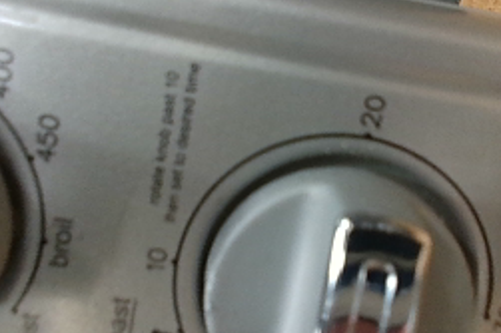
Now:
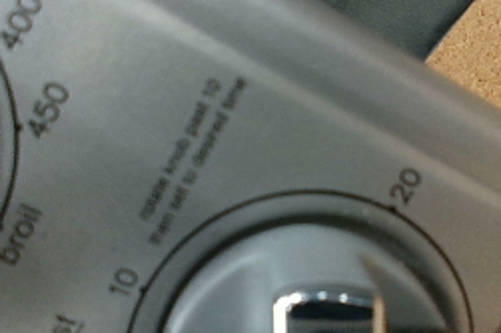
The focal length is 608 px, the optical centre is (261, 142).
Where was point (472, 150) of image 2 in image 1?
[427, 61]
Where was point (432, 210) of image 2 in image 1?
[405, 126]
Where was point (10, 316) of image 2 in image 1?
[78, 307]
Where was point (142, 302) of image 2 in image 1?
[177, 271]
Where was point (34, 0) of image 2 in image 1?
[7, 52]
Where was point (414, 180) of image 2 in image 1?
[379, 104]
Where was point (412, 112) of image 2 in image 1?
[358, 44]
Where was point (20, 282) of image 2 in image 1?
[76, 279]
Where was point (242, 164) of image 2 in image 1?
[220, 135]
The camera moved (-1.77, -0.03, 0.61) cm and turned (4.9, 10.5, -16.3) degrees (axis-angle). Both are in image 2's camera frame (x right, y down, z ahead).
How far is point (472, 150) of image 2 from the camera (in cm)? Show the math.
Same point in image 1: (427, 61)
Lens distortion: small
Corrected for the turn = (427, 61) rotated by (-4.9, -10.5, 16.3) degrees = (321, 147)
Parallax in x = 321 − 472 = -151 px
Pixels from centre = 321 − 261 = 60 px
Depth = (focal length × move right − pixels from centre × move ahead) ÷ parallax = (608 × (-1.77) − 60 × 0.61) ÷ (-151) = (-1076.16 − 36.6) ÷ (-151) = -1112.76 ÷ (-151) = 7.4 cm
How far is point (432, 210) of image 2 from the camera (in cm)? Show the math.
Same point in image 1: (405, 126)
Lens distortion: small
Corrected for the turn = (405, 126) rotated by (-4.9, -10.5, 16.3) degrees = (284, 202)
Parallax in x = 284 − 432 = -148 px
Pixels from centre = 284 − 261 = 23 px
Depth = (focal length × move right − pixels from centre × move ahead) ÷ parallax = (608 × (-1.77) − 23 × 0.61) ÷ (-148) = (-1076.16 − 14.03) ÷ (-148) = -1090.19 ÷ (-148) = 7.4 cm
